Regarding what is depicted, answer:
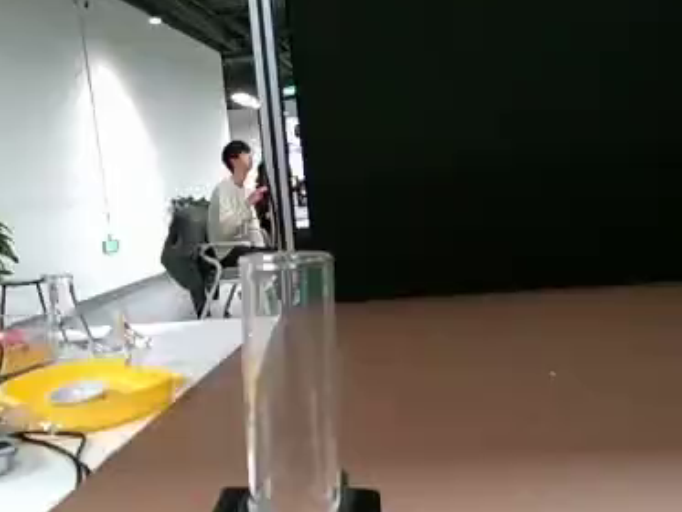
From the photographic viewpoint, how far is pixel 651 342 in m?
0.869

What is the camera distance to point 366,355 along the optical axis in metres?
0.938

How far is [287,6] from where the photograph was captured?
4.338 ft

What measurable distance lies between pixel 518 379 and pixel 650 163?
665mm

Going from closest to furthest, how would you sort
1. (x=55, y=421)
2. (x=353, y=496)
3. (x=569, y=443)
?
1. (x=353, y=496)
2. (x=569, y=443)
3. (x=55, y=421)

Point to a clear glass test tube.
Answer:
(293, 434)

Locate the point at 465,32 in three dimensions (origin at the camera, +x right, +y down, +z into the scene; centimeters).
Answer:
(22.0, -39.5, 127.6)

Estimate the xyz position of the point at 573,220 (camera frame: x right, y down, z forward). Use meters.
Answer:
(0.421, -0.064, 1.293)

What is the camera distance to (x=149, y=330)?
4.198 ft

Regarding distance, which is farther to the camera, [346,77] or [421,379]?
[346,77]

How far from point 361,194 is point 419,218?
119mm

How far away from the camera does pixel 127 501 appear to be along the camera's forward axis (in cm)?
54.0

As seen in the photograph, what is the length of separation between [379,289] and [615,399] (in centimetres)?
73.4

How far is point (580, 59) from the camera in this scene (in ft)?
4.092

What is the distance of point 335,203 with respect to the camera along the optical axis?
1.366 m

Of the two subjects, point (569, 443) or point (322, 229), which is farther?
point (322, 229)

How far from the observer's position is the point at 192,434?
685 millimetres

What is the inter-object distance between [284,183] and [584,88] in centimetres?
55.6
